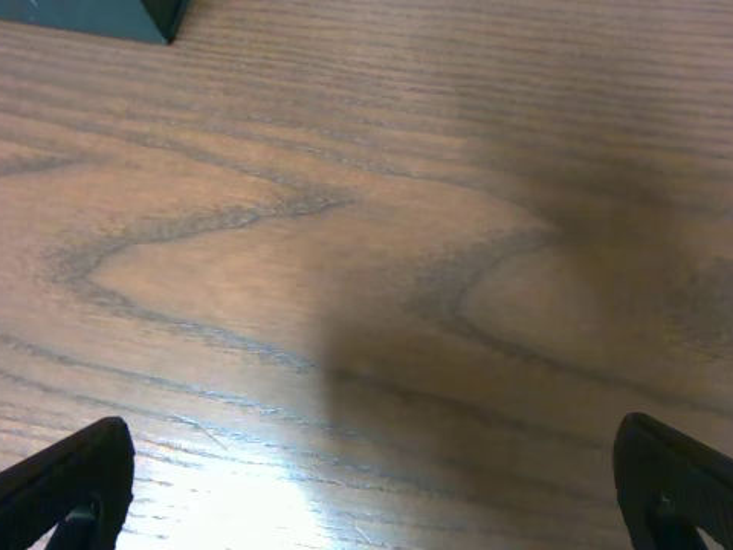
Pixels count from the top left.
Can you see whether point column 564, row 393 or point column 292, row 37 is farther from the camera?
Point column 292, row 37 is further away.
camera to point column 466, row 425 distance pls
Around 16.6 cm.
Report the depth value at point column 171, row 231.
19.0 cm or so.
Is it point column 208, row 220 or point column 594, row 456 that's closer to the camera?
Point column 594, row 456.
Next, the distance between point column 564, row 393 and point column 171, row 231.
Around 15.4 cm, point to point.
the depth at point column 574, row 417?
16.4 cm from the camera.
